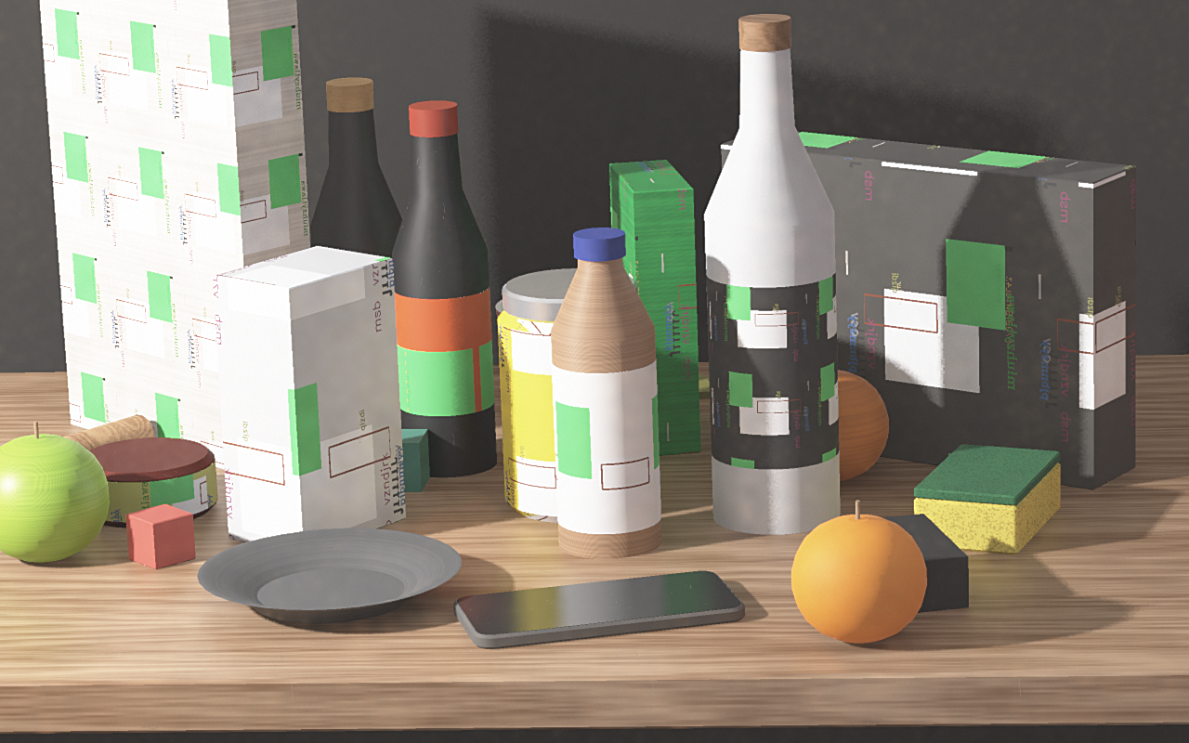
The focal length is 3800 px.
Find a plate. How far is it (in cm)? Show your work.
Location: (329, 573)
Edges: (198, 575), (453, 575)
Size in the image = 453 − 198 = 255 px
Actual size ≈ 14.5 cm
Depth = focal length × actual size ÷ size in the image = 3800 × 14.5 ÷ 255 = 216.1 cm
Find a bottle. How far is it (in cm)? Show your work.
Location: (444, 305)
Edges: (431, 101), (451, 476)
Size in the image = √((451 − 431)² + (476 − 101)²) = 376 px
Actual size ≈ 23.5 cm
Depth = focal length × actual size ÷ size in the image = 3800 × 23.5 ÷ 376 = 237.5 cm
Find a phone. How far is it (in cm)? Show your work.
Location: (597, 609)
Edges: (462, 624), (734, 594)
Size in the image = √((734 − 462)² + (624 − 594)²) = 274 px
Actual size ≈ 15.4 cm
Depth = focal length × actual size ÷ size in the image = 3800 × 15.4 ÷ 274 = 213.6 cm
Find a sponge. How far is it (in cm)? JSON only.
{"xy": [991, 496], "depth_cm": 217.8}
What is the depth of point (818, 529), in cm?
203.9
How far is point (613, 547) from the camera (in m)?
2.203
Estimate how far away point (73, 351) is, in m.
2.507
